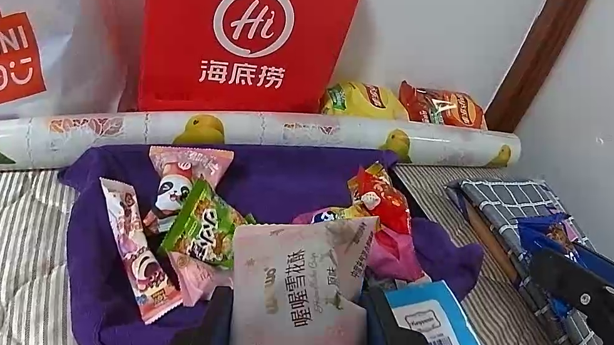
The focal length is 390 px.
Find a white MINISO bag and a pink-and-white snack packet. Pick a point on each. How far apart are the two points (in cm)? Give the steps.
White MINISO bag: at (34, 11), depth ≈ 25.3 cm
Pink-and-white snack packet: at (298, 328), depth ≈ 9.9 cm
Offset in the image plane ≈ 30.8 cm
Depth offset = 25.3 - 9.9 = 15.4 cm
Straight-line distance = √(offset in the image plane² + depth offset²) = √(30.8² + 15.4²) = 34.4 cm
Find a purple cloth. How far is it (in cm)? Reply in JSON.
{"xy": [274, 184], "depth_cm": 41.7}
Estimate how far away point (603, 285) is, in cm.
12.8
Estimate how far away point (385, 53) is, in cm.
58.1
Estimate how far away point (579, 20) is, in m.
0.536
